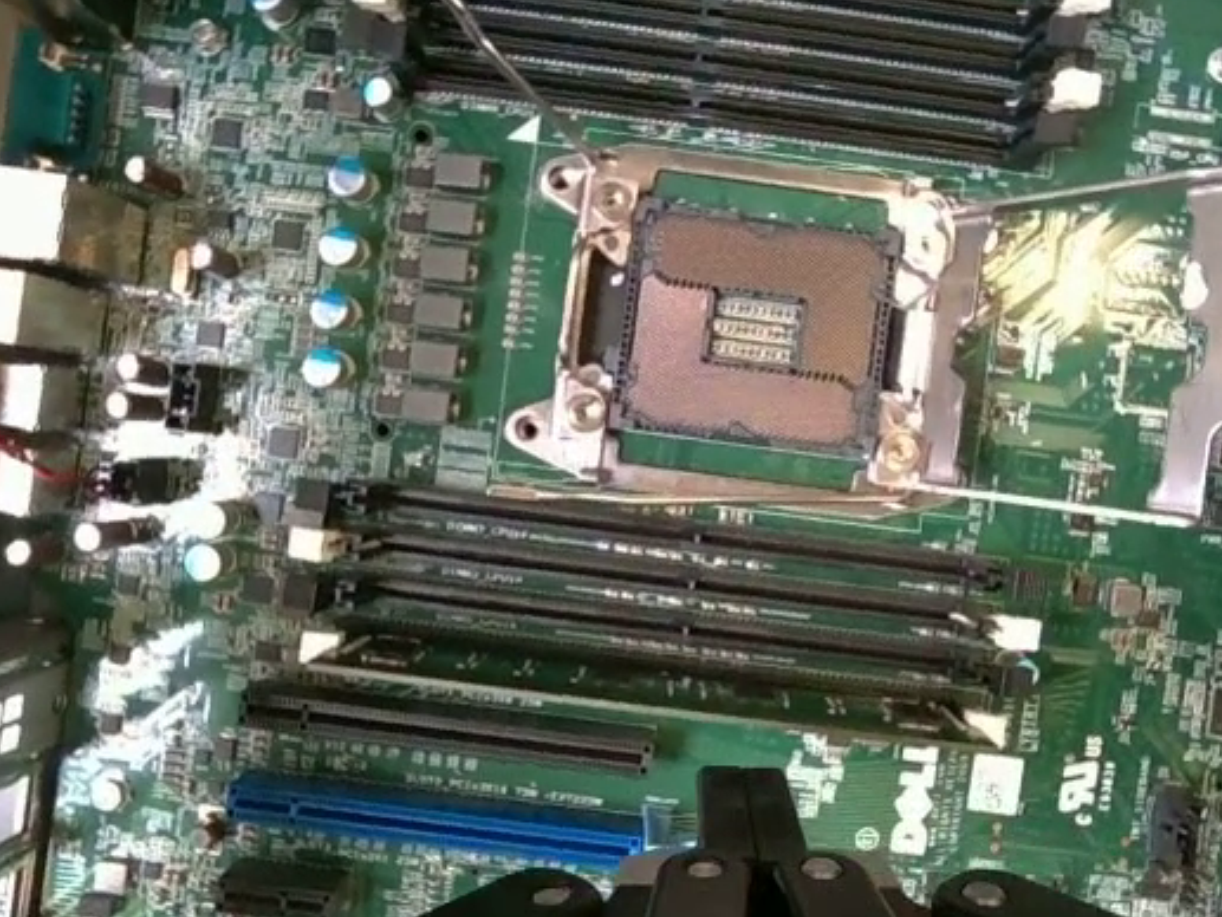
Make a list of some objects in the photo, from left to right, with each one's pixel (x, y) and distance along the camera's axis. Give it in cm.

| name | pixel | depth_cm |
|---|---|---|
| black RAM slot | [296, 707] | 20.0 |
| black RAM slot | [377, 499] | 20.4 |
| black RAM slot | [533, 610] | 20.5 |
| blue PCI slot | [559, 835] | 20.0 |
| black RAM slot | [575, 95] | 20.6 |
| black RAM slot | [613, 648] | 20.8 |
| black RAM slot | [679, 580] | 20.6 |
| black RAM slot | [819, 76] | 20.7 |

